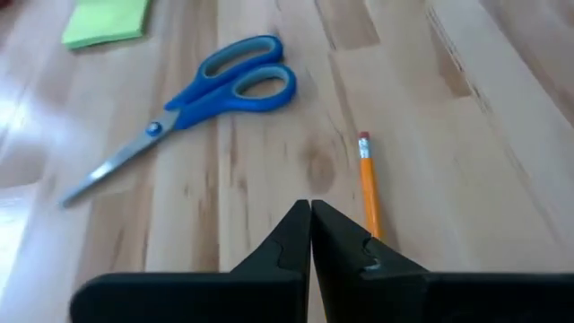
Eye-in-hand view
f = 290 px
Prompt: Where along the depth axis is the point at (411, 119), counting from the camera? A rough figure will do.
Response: 0.19 meters or so.

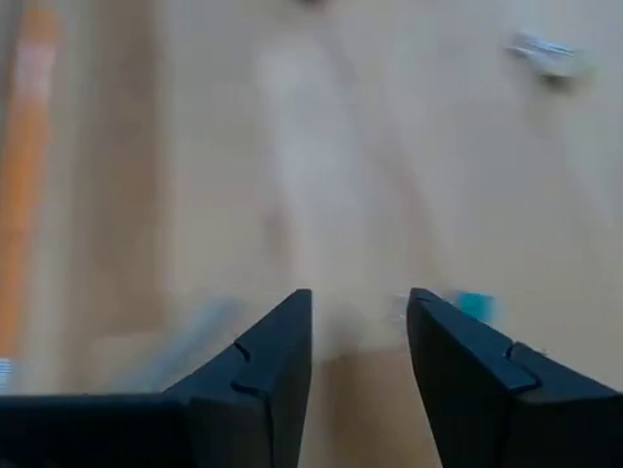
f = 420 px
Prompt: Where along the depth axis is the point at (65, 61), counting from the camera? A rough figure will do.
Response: 0.19 meters or so.

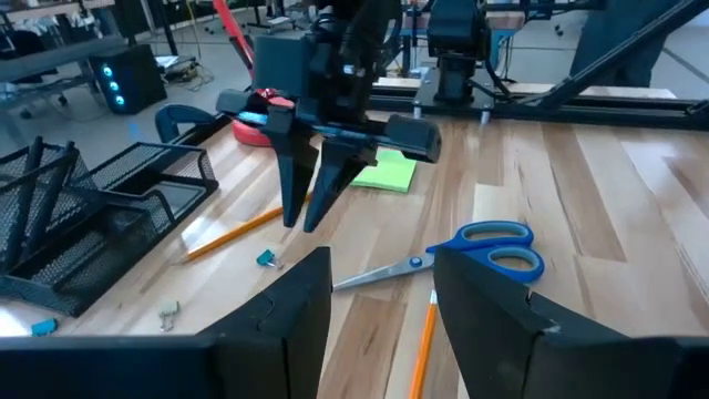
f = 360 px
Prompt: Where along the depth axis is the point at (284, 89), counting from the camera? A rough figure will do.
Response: 0.25 meters or so.

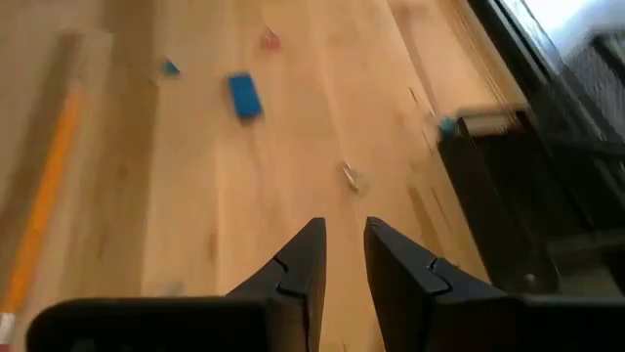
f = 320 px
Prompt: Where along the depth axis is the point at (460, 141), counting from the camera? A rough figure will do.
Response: 0.22 meters or so.

